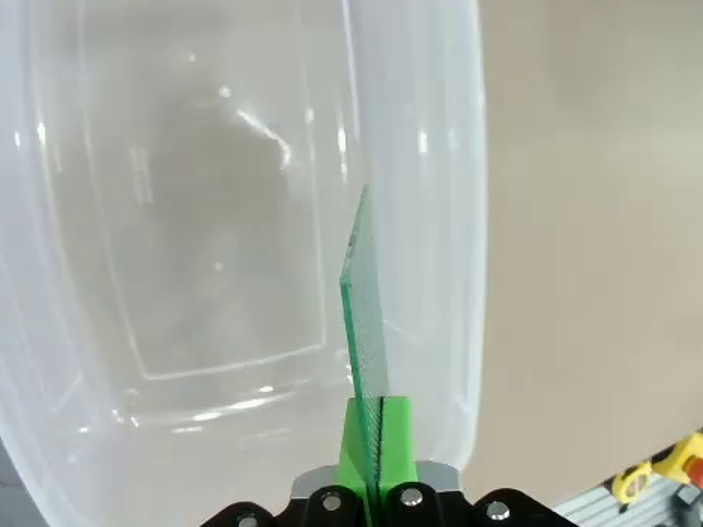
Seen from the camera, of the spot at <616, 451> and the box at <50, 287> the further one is the spot at <616, 451>.
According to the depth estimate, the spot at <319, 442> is 343 mm from the camera.
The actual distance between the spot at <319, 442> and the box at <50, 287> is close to 193 mm.
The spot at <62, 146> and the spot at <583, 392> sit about 406 mm from each other.
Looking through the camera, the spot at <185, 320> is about 297 mm away.
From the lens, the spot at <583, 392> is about 405 mm away.
